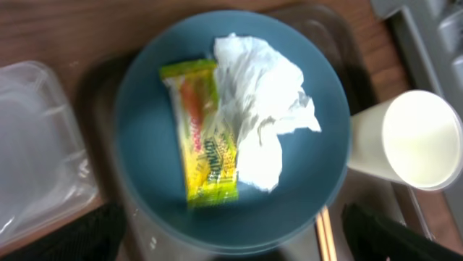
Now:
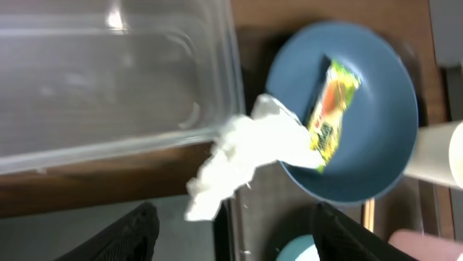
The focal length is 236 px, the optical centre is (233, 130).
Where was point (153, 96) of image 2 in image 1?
[1, 170]
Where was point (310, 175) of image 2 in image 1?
[228, 209]
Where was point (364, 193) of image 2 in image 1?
[295, 219]
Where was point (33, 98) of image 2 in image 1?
out of view
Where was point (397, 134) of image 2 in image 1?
[328, 128]
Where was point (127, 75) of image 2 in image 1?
out of view
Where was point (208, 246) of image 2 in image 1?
out of view
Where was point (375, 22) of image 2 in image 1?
out of view
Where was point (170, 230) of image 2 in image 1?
out of view
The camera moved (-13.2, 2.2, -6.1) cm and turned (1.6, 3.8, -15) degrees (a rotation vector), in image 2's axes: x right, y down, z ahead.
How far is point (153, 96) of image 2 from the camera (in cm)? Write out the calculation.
Same point in image 1: (1, 170)
Lens distortion: small
With the camera's turn undone = (1, 170) rotated by (-1.6, -3.8, 15) degrees = (-36, 112)
Parallax in x = -36 − 153 = -189 px
Pixels from centre = -36 − 233 = -269 px
Depth = (focal length × move right − pixels from centre × move ahead) ÷ parallax = (236 × (-13.2) − (-269) × (-6.1)) ÷ (-189) = (-3115.2 − 1640.9) ÷ (-189) = -4756.1 ÷ (-189) = 25.2 cm
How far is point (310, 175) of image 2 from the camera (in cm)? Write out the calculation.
Same point in image 1: (228, 209)
Lens distortion: small
With the camera's turn undone = (228, 209) rotated by (-1.6, -3.8, 15) degrees = (191, 211)
Parallax in x = 191 − 310 = -119 px
Pixels from centre = 191 − 233 = -42 px
Depth = (focal length × move right − pixels from centre × move ahead) ÷ parallax = (236 × (-13.2) − (-42) × (-6.1)) ÷ (-119) = (-3115.2 − 256.2) ÷ (-119) = -3371.4 ÷ (-119) = 28.3 cm
